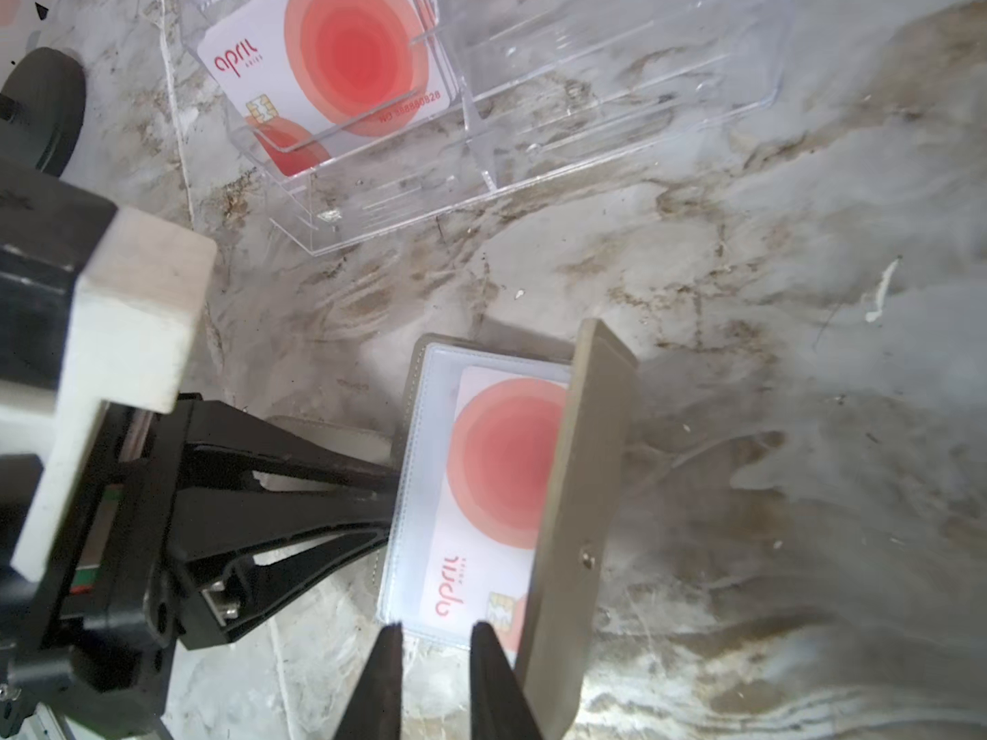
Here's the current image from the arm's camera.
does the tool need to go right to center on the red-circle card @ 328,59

No.

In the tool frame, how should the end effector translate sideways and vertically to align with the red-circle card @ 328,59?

Left by 0.042 m, then up by 0.114 m.

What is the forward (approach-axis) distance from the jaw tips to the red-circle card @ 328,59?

0.144 m.

